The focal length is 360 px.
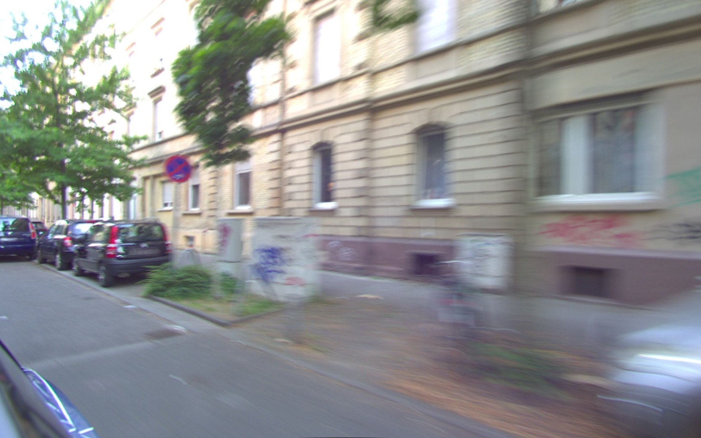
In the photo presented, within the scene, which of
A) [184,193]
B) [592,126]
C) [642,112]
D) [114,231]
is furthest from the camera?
[184,193]

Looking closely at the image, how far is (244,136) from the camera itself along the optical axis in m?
8.03

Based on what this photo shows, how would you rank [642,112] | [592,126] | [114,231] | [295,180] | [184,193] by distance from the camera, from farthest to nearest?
[184,193], [295,180], [114,231], [592,126], [642,112]

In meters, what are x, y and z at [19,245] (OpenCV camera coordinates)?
(-11.47, 0.96, 12.85)

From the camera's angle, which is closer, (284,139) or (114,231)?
(114,231)

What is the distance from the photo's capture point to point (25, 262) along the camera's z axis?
40.7 ft

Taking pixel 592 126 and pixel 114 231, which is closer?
pixel 592 126

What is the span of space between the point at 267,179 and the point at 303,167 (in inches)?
68.6

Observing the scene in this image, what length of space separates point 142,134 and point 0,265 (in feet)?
30.1

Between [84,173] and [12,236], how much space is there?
3.65 metres

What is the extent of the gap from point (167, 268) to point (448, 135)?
22.5ft

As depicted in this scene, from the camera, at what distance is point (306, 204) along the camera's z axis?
10.8 meters

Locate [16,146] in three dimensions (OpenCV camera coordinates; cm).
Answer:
(-1273, -267, 1413)

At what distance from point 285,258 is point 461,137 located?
441cm

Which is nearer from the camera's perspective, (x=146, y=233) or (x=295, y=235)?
(x=295, y=235)

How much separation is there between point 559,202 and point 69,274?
38.6 ft

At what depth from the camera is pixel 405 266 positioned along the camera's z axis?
8.51 meters

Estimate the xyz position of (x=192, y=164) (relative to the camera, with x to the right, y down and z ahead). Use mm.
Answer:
(-3143, -1072, 7519)

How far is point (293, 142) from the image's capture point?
11061 mm

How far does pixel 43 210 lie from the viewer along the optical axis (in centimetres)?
3576

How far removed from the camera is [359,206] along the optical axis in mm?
9330

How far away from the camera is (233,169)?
13516mm

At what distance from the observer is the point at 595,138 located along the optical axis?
6.64 metres
